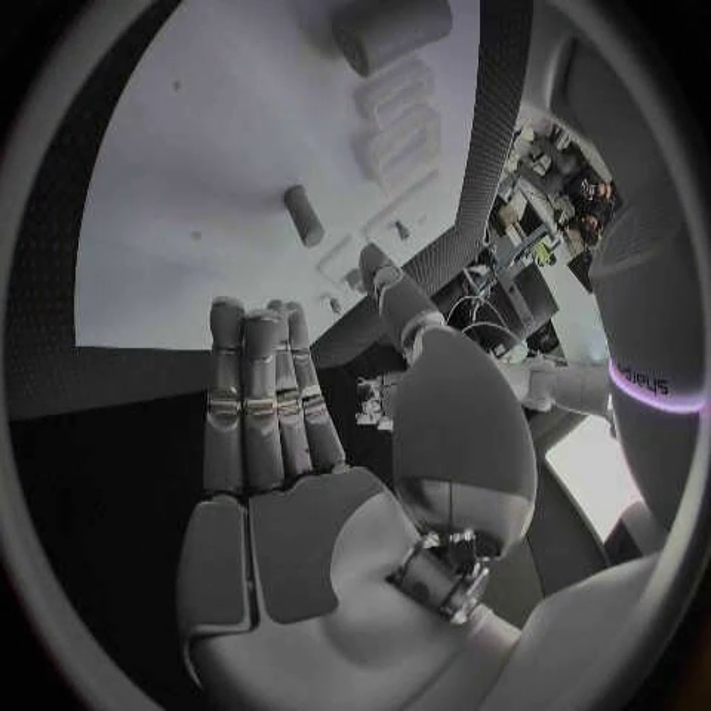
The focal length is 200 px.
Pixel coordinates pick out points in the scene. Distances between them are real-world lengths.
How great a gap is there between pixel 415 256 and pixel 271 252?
0.29m

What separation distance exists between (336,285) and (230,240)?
173 millimetres

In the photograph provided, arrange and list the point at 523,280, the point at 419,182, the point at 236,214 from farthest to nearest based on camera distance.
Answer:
the point at 523,280 > the point at 419,182 > the point at 236,214

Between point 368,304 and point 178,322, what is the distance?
356mm

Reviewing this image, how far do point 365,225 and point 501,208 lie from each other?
1440 millimetres

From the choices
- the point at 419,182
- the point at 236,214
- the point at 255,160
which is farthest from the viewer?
the point at 419,182

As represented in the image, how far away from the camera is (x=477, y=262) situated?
4.895ft

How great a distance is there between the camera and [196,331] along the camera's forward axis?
179 mm

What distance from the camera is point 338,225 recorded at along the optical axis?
0.19 meters

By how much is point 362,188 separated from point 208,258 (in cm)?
14.4

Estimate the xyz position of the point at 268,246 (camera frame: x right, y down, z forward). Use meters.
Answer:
(-0.073, -0.078, 0.159)

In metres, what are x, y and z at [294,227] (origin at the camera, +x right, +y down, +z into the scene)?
(-0.050, -0.091, 0.158)

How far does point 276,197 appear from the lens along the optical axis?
12.4 centimetres

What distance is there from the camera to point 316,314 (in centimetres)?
32.4

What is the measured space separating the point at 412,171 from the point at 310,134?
12.0 centimetres

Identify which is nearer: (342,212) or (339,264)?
(342,212)

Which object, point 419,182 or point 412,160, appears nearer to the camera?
point 412,160

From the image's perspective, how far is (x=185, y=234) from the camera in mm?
98

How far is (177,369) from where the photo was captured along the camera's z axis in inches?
8.24

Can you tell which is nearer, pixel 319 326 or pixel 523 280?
pixel 319 326

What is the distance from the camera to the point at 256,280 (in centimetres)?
18.4

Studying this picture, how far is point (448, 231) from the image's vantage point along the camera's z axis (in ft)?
1.11

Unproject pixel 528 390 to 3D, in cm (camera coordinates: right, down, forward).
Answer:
(47.1, 7.5, 40.1)
